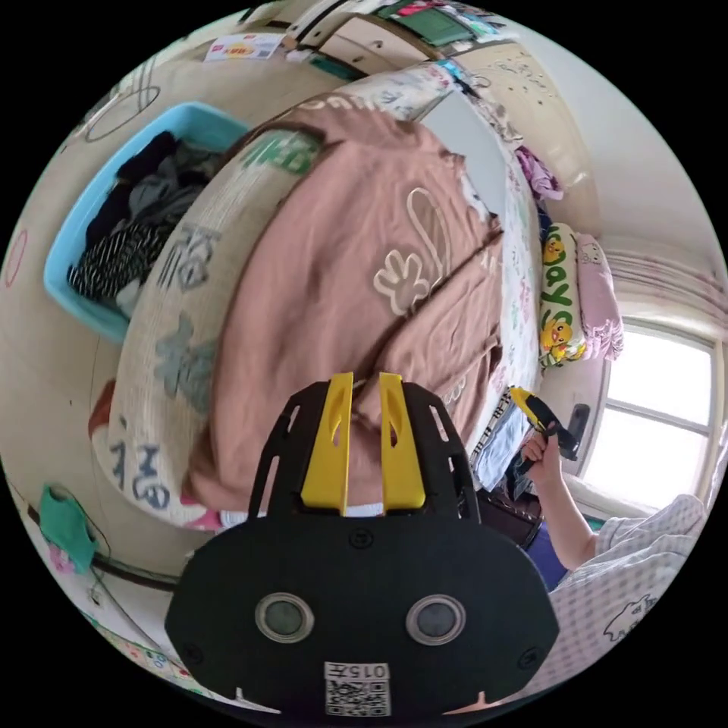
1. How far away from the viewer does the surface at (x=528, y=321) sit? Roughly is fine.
80cm
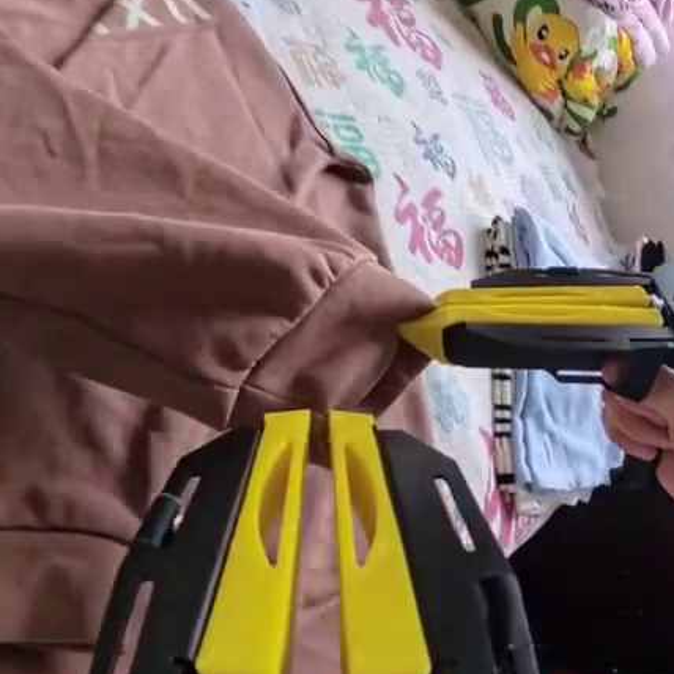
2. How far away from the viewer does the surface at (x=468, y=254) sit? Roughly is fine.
53cm
